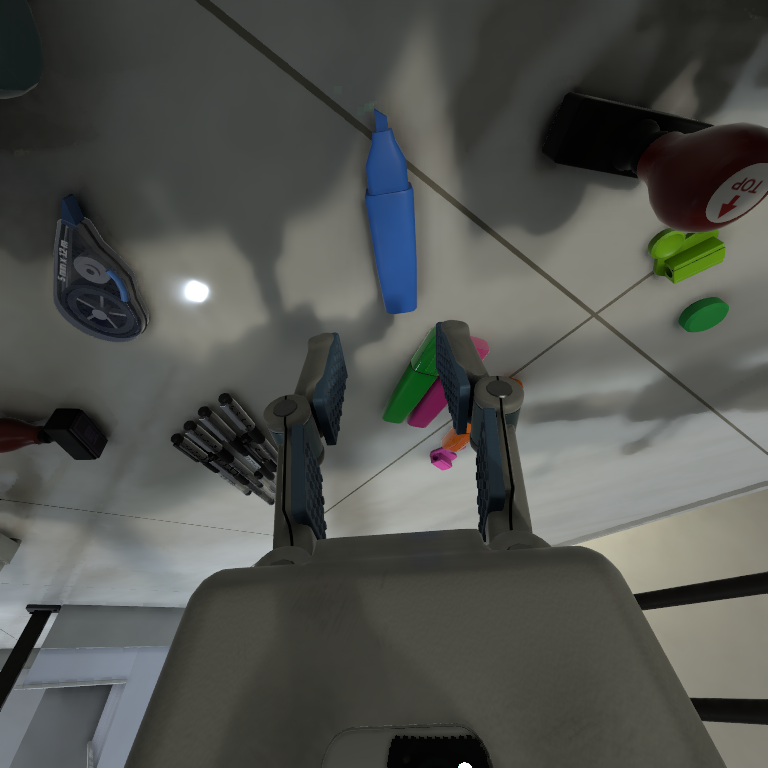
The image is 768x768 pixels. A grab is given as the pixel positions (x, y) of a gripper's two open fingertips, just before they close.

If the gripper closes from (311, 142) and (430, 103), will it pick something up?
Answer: No

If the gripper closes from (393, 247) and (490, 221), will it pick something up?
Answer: No

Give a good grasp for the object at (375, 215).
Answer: [[351, 233], [434, 219]]

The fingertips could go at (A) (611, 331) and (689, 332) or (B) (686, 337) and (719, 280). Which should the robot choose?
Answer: B

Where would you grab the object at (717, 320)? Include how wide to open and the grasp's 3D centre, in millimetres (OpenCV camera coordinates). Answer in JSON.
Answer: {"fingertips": [[663, 334], [738, 286]], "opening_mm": 49, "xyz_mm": [236, -54, 241]}

